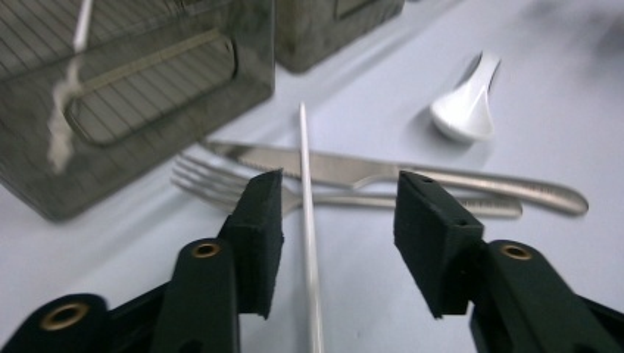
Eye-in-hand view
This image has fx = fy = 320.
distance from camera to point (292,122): 21.5 cm
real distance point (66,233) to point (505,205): 23.5 cm
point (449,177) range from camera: 19.3 cm
